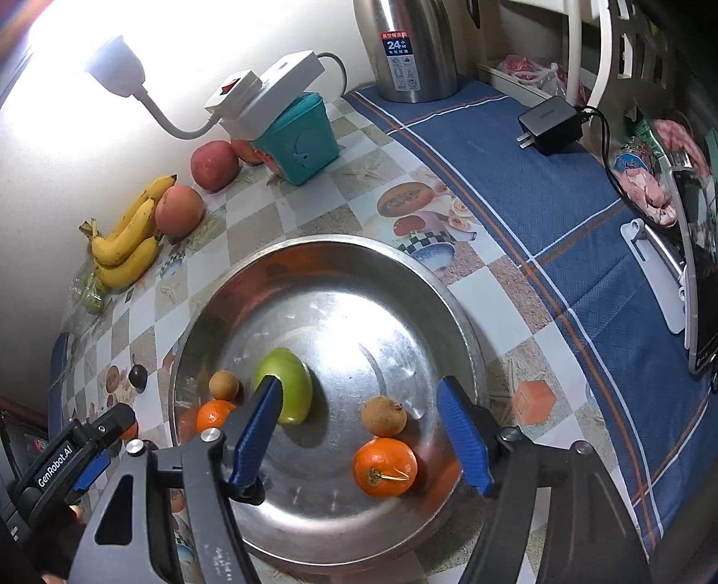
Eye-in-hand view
The estimated depth of the spot at pixel column 575, row 274 from the camera is 0.16 m.
The distance from the spot at pixel column 528, row 399 to the spot at pixel column 218, row 194 is 0.43 m.
Between the spot at pixel column 321, row 422 and the spot at pixel column 444, row 214, the greater distance from the camera belongs to the spot at pixel column 444, row 214.
The direct distance between the spot at pixel column 321, row 422 and the spot at pixel column 349, row 450 works out to 0.03 m.
